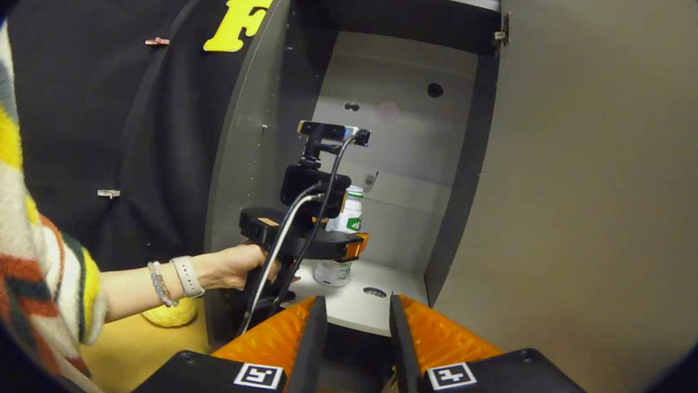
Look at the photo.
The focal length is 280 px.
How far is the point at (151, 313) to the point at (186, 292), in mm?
383
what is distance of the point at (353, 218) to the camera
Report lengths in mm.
438
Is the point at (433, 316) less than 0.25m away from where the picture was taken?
yes
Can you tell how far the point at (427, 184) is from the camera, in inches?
21.6
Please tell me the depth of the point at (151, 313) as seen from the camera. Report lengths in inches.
18.4
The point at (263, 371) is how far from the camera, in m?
0.073
